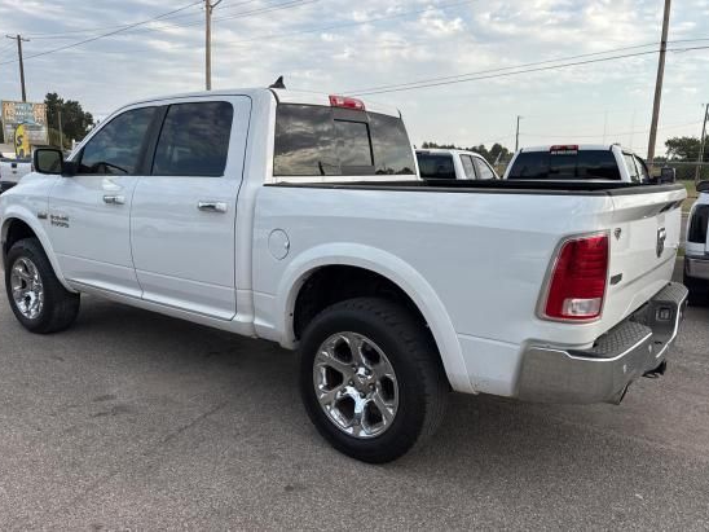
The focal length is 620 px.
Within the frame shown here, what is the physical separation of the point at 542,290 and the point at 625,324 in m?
0.74

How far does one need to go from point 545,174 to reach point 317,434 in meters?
6.74

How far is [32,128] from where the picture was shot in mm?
42561

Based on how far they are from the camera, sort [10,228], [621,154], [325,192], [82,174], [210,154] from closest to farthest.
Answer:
[325,192] → [210,154] → [82,174] → [10,228] → [621,154]

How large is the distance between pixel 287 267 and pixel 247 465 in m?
1.06

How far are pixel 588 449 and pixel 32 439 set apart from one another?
3.07 m

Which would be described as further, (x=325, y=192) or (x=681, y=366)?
(x=681, y=366)

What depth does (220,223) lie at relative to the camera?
3.68 meters

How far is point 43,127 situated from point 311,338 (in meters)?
46.5

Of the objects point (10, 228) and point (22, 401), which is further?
point (10, 228)

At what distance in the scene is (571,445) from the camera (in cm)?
348

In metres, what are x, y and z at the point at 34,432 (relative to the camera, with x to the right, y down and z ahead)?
(-1.81, 0.94, 3.50)

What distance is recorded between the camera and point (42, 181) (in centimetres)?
516

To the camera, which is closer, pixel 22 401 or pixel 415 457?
pixel 415 457

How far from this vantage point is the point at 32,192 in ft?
17.0

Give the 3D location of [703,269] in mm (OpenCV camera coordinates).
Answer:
(3341, 37, 5934)

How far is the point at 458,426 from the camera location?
371 centimetres

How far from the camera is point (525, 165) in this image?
930 centimetres

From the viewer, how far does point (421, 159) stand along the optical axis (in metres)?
10.9

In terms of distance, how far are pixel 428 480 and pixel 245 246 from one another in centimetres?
163

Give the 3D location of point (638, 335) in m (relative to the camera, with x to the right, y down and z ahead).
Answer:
(1.31, 0.32, 2.87)

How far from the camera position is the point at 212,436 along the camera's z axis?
11.5 feet

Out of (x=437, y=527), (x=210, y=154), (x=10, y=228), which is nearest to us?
(x=437, y=527)
